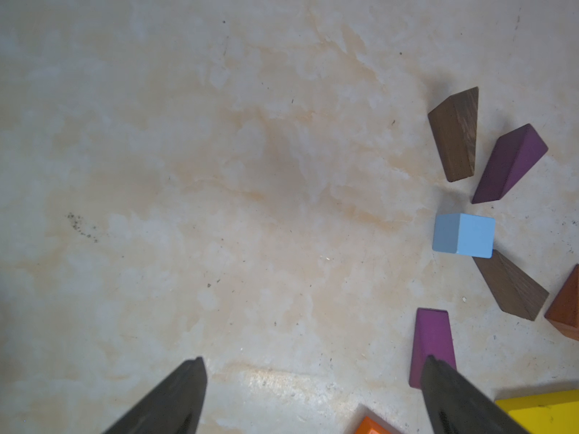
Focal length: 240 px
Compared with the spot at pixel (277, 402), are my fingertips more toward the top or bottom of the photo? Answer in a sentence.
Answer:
The fingertips are closer to the top edge than the spot at pixel (277, 402).
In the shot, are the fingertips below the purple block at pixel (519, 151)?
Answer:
Yes.
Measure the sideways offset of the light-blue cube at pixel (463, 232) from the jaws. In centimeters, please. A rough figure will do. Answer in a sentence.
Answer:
The left-right offset of the light-blue cube at pixel (463, 232) with respect to the end effector is 12 centimeters to the right.
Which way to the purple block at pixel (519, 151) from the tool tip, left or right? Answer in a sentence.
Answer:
The lateral correction needed for the purple block at pixel (519, 151) is to the right.
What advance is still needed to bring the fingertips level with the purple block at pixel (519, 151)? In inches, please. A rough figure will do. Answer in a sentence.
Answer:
For the fingertips to be even with the purple block at pixel (519, 151), the arm must advance 5 inches.
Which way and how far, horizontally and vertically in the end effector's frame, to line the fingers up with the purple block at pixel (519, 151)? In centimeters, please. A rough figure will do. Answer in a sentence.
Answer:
To line the gripper up with the purple block at pixel (519, 151) in its own frame, it should move 17 centimeters to the right and 5 centimeters up.
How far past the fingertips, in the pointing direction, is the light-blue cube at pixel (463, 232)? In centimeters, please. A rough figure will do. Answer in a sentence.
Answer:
Along the gripper's pointing direction, the light-blue cube at pixel (463, 232) lies ahead of the fingertips by 10 centimeters.
